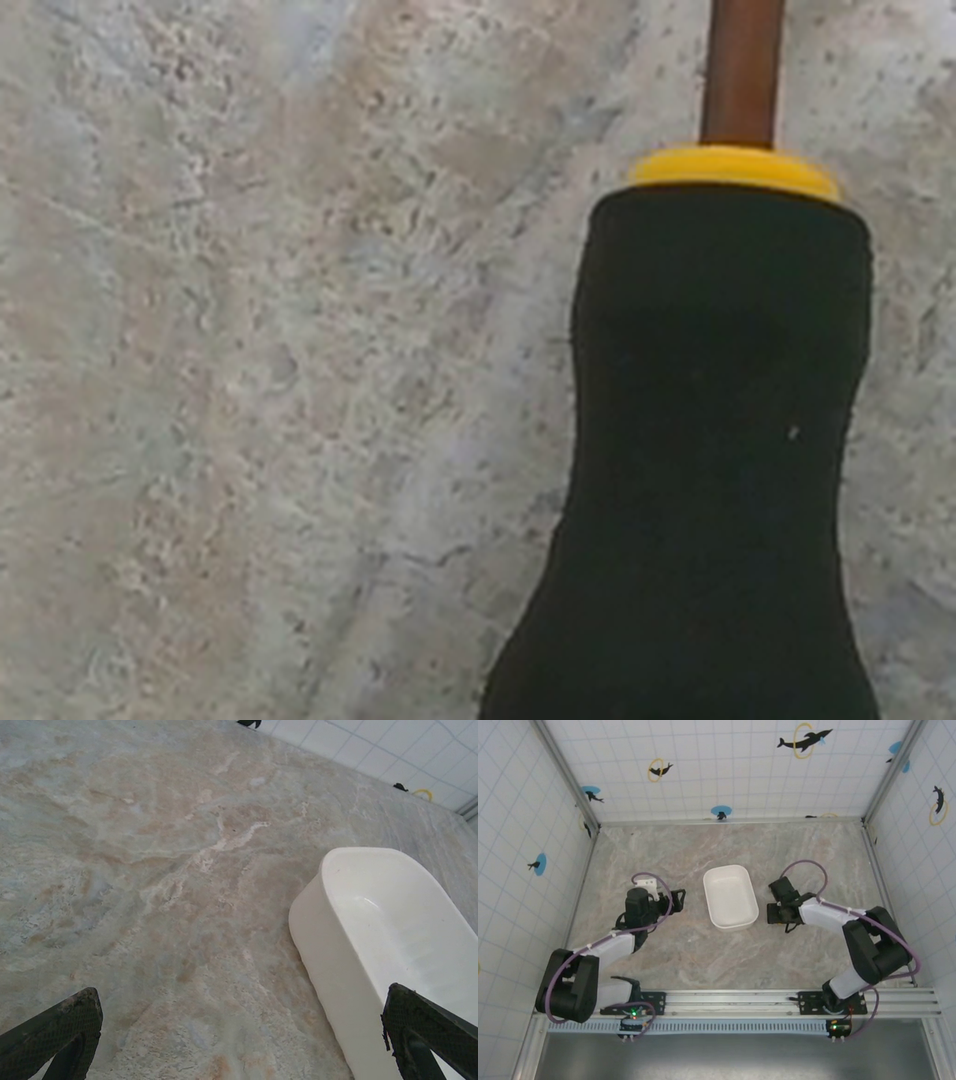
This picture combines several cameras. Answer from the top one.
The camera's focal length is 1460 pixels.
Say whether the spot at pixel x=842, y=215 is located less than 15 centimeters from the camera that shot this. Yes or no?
Yes.
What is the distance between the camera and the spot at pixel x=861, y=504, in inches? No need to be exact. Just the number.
4
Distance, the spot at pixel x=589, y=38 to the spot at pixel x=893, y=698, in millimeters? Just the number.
52
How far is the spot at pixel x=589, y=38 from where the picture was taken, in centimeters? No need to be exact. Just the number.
11
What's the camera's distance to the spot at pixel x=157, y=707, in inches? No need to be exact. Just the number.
4
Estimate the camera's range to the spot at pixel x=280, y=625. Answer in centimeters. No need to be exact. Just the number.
11
